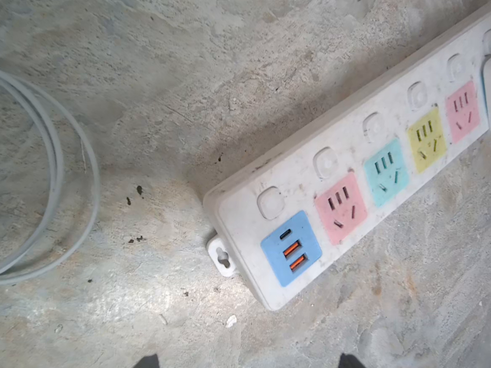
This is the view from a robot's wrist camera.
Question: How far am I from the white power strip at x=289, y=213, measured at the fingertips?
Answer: 3.3 inches

